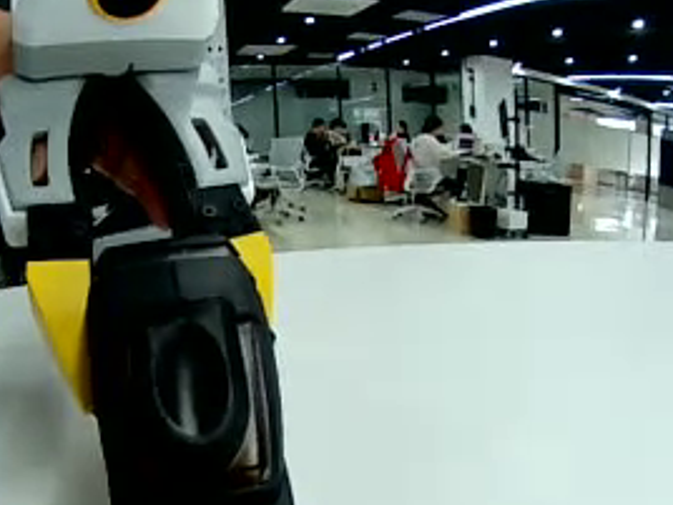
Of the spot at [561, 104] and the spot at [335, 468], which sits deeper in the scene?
The more distant is the spot at [561, 104].
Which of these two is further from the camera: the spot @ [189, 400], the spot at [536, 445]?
Farther: the spot at [536, 445]
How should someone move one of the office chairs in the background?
Hold it by the backrest and roll it slowly across the floor.
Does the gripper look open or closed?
It looks closed
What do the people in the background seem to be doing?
Working at desks in an office
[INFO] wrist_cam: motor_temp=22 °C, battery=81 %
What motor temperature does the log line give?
The log gives a motor temperature of 22 °C.
